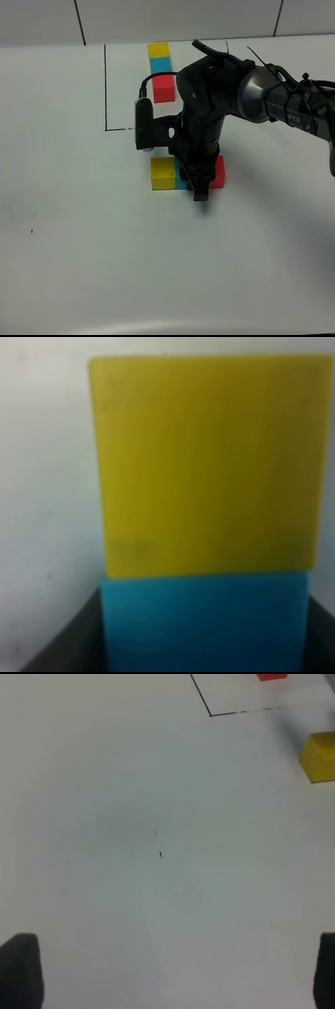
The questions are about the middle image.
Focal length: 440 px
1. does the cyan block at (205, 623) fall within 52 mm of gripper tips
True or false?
true
